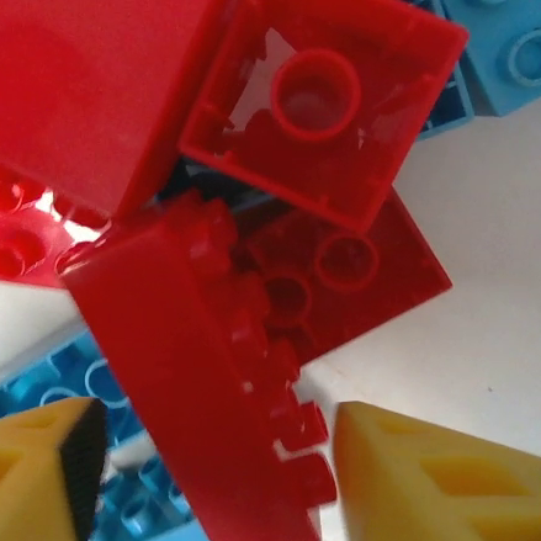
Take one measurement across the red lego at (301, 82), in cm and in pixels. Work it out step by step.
Real size: about 3.1 cm
Endpoints: (220, 46), (416, 133)
Size in the image = sqrt((416 - 220)^2 + (133 - 46)^2) = 214 px
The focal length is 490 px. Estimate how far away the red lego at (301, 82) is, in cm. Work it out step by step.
Depth = focal length * real size / size in the image = 490 * 3.1 / 214 = 7.1 cm
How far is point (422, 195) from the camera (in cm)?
11.6
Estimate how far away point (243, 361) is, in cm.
7.8
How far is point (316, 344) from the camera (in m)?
0.108
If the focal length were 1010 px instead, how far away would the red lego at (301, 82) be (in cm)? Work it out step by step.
Depth = focal length * real size / size in the image = 1010 * 3.1 / 214 = 14.6 cm
